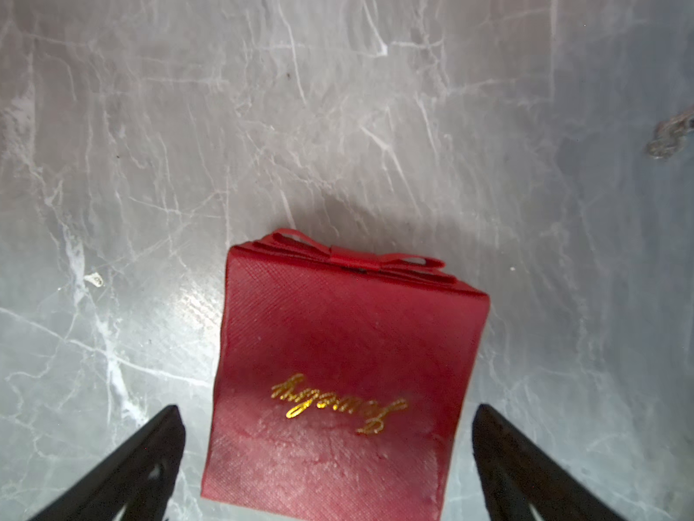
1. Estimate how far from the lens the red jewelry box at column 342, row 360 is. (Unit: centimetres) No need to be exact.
10 cm
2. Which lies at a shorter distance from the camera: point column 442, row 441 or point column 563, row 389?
Point column 442, row 441
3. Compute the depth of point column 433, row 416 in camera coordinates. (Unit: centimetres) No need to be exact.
10 cm
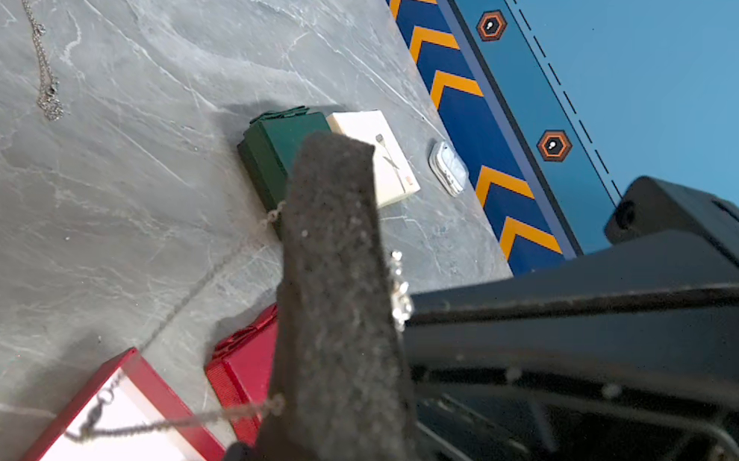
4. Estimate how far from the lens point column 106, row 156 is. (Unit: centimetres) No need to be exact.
29 cm
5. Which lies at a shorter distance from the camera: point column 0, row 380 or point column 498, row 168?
Point column 0, row 380
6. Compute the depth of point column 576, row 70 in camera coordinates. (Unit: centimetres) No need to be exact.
72 cm
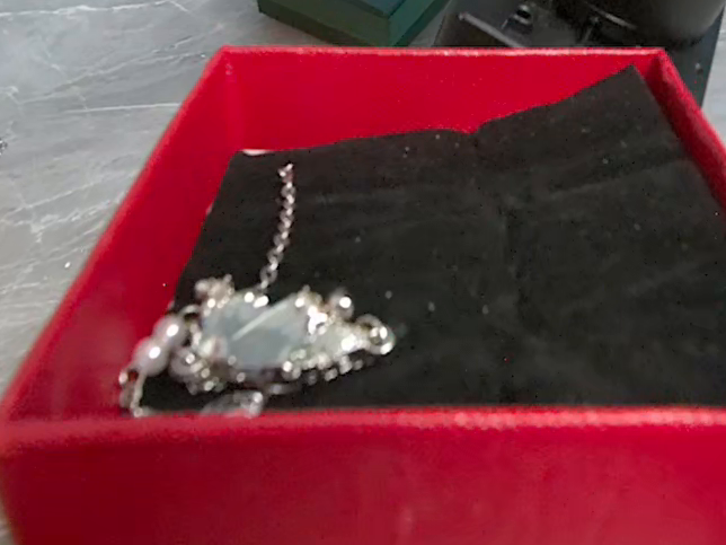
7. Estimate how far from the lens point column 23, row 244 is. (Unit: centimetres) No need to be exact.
32 cm
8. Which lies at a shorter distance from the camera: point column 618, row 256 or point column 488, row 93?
Point column 618, row 256
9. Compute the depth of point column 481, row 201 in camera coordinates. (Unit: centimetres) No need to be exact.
11 cm
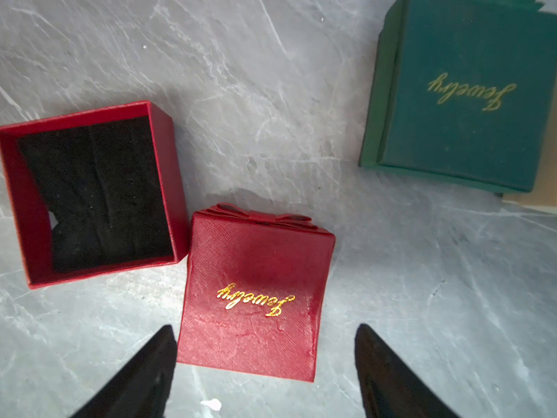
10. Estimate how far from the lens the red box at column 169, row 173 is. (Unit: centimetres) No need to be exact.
13 cm
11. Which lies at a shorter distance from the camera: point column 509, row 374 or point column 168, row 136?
Point column 168, row 136
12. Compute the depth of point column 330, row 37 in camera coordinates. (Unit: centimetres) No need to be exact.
15 cm
